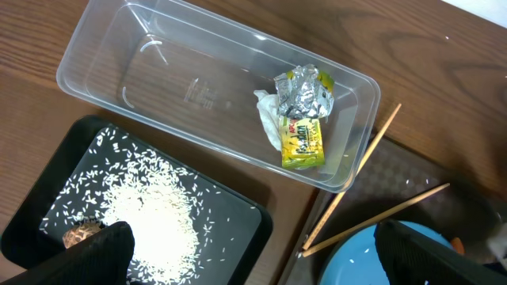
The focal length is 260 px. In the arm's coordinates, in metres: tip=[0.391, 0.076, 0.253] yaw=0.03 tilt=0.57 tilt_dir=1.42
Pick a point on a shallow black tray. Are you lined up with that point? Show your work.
Shallow black tray: pixel (28, 246)
Where the gripper would land: (233, 188)
Gap right in the picture ≈ -0.249 m
Gap up in the picture ≈ -0.072 m
Picture right, in the arm's axes = (cos(yaw), sin(yaw)) = (cos(0.03), sin(0.03)) = (1.000, 0.030)
Picture up, in the arm's axes = (-sin(yaw), cos(yaw)) = (-0.030, 1.000)
Move = gap right × picture right + gap up × picture up = -0.249 × (1.000, 0.030) + (-0.072) × (-0.030, 1.000) = (-0.247, -0.079) m
Target = tip + move = (0.391, 0.076) + (-0.247, -0.079) = (0.144, -0.003) m
Distance to move = √((-0.247)² + (-0.079)²) = 0.259 m
Lined up (within 0.02 m)? 0.259 ≥ 0.02, so no
